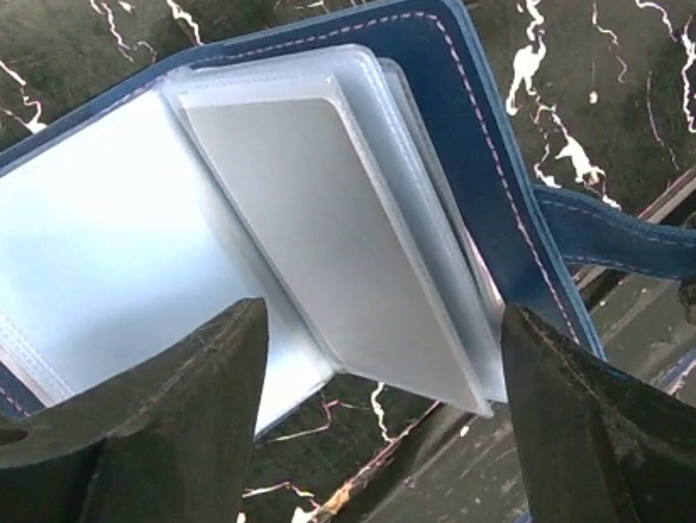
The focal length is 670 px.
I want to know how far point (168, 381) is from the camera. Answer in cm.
Looks like 10 centimetres.
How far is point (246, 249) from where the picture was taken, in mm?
That's 173 millimetres.
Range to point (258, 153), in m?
I'd estimate 0.14 metres.
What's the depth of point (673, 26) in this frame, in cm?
The camera is 21 centimetres from point (673, 26).
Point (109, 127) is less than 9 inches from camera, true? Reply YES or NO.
YES
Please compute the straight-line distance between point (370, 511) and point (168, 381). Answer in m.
Looks like 0.16 metres.
